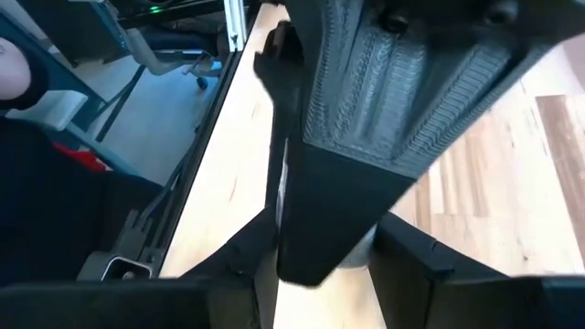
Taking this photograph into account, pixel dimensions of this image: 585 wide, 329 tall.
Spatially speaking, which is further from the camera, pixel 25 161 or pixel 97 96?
pixel 97 96

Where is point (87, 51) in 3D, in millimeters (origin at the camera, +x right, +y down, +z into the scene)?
(-1716, -916, 2380)

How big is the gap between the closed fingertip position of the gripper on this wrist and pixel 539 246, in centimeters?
18.0

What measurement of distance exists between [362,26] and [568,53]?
0.327 metres

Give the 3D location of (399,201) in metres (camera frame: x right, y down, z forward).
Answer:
(0.082, 0.030, 0.240)

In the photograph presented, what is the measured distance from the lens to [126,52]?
92.83 inches

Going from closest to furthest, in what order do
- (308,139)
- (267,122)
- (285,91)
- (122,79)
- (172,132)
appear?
1. (308,139)
2. (285,91)
3. (267,122)
4. (172,132)
5. (122,79)

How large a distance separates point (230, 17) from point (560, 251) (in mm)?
429

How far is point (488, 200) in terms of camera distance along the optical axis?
0.730ft

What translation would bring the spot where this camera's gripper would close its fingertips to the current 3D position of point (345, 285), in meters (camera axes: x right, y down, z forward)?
(0.024, 0.071, 0.110)

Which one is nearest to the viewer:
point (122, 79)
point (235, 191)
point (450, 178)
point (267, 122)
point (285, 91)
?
point (285, 91)

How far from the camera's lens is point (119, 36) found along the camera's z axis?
7.586 feet

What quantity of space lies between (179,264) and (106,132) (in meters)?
1.940

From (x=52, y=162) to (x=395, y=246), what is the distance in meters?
0.741

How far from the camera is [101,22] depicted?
216.3cm

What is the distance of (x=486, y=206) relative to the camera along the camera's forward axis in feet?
0.725

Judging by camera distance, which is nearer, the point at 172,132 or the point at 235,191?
the point at 235,191

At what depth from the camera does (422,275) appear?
0.207ft

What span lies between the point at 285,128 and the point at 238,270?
0.072 metres

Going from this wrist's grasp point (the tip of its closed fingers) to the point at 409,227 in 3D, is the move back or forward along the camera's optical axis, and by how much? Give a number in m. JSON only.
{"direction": "back", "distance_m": 0.024}

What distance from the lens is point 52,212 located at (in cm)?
54.2

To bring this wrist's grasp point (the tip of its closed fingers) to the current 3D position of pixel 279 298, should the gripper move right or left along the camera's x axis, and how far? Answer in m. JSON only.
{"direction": "left", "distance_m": 0.025}

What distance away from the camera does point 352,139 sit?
0.063 metres

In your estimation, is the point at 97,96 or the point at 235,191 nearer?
the point at 235,191

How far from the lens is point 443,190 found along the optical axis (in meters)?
0.236

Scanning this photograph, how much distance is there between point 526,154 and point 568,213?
0.051 m

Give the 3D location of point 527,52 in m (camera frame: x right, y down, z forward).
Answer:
(0.042, -0.021, 0.054)
